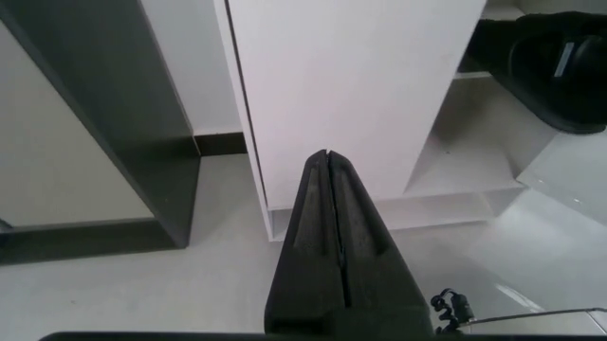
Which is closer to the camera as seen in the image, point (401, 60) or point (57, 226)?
point (401, 60)

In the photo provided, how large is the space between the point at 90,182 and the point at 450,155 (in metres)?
0.605

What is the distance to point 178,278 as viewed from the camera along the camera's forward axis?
0.605 metres

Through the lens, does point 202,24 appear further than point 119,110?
Yes

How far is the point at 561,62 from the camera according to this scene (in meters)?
0.322

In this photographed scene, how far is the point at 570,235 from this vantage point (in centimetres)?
65.5

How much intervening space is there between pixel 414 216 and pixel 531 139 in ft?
0.816

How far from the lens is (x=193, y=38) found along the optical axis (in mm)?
568

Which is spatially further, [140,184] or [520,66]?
[140,184]

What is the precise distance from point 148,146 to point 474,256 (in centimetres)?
64.8

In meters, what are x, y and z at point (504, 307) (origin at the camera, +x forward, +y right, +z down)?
(0.578, 0.381, 0.249)

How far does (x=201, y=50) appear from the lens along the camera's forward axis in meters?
0.586

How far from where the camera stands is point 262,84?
342 millimetres

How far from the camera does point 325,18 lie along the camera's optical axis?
0.965 ft

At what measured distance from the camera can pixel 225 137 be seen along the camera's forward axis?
751mm

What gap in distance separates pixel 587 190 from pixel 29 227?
90.3 cm

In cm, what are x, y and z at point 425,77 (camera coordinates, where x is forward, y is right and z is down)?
(35.8, 14.4, -11.3)

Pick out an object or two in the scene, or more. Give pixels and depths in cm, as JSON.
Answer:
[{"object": "floor", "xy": [142, 284], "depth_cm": 59.9}]
